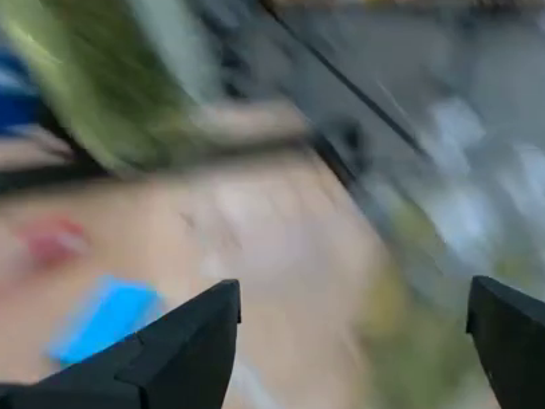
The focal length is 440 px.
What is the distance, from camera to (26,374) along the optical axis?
41.4 cm

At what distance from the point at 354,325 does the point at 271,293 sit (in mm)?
101

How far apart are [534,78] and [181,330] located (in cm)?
410.7

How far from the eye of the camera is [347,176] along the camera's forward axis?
2.153ft

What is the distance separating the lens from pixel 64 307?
477mm

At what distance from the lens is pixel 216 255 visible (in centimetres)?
54.2

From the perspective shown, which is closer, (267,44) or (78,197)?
(78,197)

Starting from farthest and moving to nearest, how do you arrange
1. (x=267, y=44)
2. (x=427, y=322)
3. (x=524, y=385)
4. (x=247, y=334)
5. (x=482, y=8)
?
1. (x=267, y=44)
2. (x=482, y=8)
3. (x=247, y=334)
4. (x=427, y=322)
5. (x=524, y=385)

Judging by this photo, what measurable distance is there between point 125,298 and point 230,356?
0.402 metres

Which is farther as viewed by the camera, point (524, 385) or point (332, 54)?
point (332, 54)

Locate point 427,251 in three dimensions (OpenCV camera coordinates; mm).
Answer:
(90, 27, 242)

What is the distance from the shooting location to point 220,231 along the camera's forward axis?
577 millimetres

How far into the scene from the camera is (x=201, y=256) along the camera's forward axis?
540mm

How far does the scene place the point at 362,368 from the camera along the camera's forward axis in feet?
1.358

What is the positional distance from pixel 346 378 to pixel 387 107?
271.8 centimetres

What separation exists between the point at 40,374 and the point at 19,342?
50 mm

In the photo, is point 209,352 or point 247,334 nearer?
point 209,352

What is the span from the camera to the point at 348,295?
491mm

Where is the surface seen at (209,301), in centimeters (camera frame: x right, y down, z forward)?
(-1.3, 2.0, 9.1)

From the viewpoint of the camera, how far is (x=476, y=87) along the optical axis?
3.207m

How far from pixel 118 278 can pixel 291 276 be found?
201 millimetres

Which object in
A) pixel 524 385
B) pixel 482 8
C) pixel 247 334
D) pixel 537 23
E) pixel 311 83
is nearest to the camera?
pixel 524 385

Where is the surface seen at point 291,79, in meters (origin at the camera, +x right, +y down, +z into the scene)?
(0.137, -0.853, 2.990)
